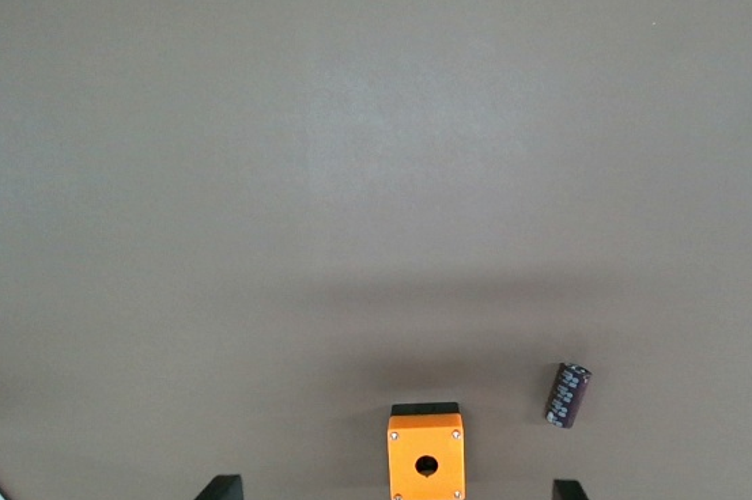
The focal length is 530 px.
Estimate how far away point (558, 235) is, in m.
0.525
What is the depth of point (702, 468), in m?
0.580
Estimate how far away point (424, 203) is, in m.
0.515
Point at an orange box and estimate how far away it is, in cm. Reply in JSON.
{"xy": [426, 431], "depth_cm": 49.9}
